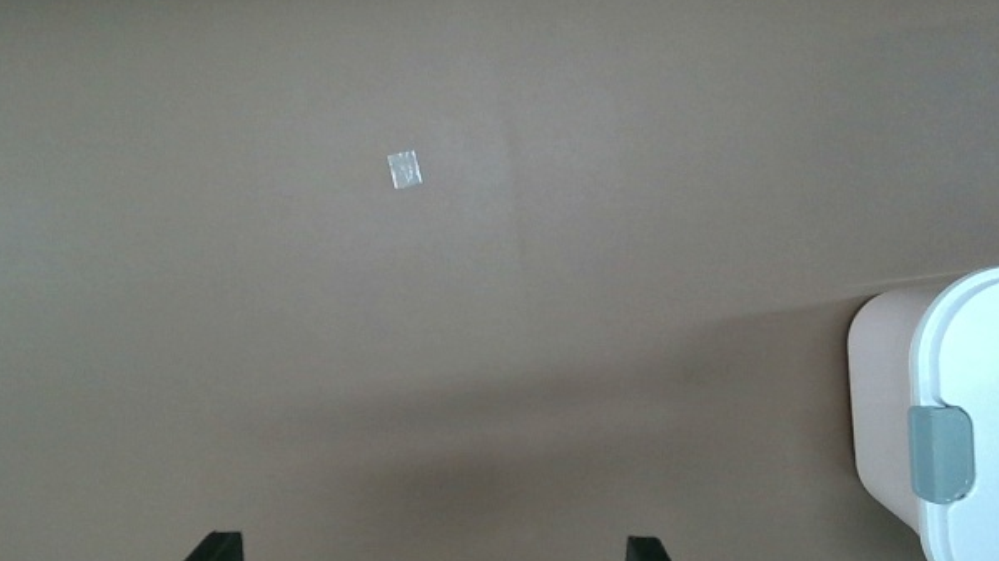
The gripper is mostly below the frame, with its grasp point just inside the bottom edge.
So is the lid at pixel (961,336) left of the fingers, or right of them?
Right.
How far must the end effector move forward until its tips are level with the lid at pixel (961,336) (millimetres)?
Around 258mm.
